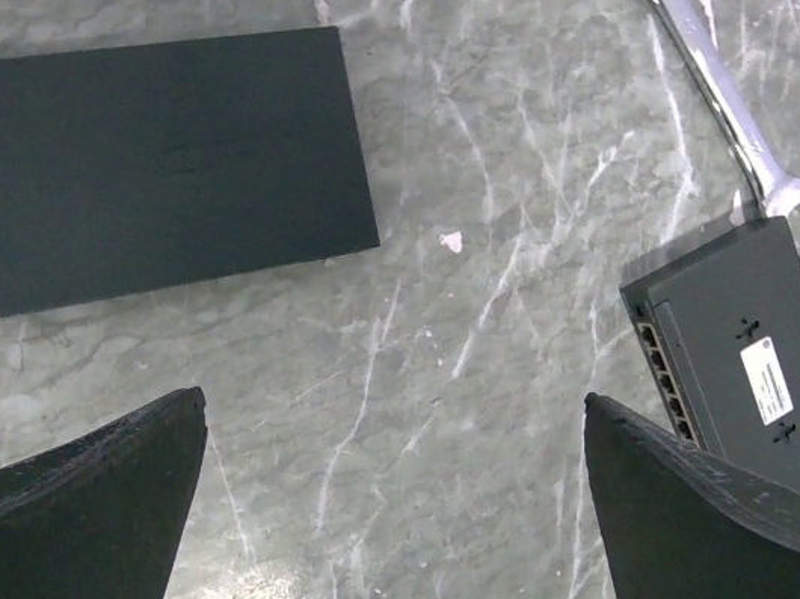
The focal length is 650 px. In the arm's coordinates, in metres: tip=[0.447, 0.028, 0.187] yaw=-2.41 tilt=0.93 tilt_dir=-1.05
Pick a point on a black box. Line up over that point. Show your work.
Black box: pixel (725, 317)
Where the gripper would land: (309, 368)
Offset right in the image ≈ 0.219 m
Offset up in the image ≈ 0.029 m
Image right, in the arm's axes = (cos(yaw), sin(yaw)) = (cos(-2.41), sin(-2.41)) = (-0.744, -0.668)
Image up, in the arm's axes = (-sin(yaw), cos(yaw)) = (0.668, -0.744)
Move = offset right × image right + offset up × image up = 0.219 × (-0.744, -0.668) + 0.029 × (0.668, -0.744) = (-0.144, -0.168) m
Target = tip + move = (0.447, 0.028) + (-0.144, -0.168) = (0.303, -0.140) m
Distance to move = √((-0.144)² + (-0.168)²) = 0.221 m
Lined up before moving (within 0.02 m)? 0.221 ≥ 0.02, so no
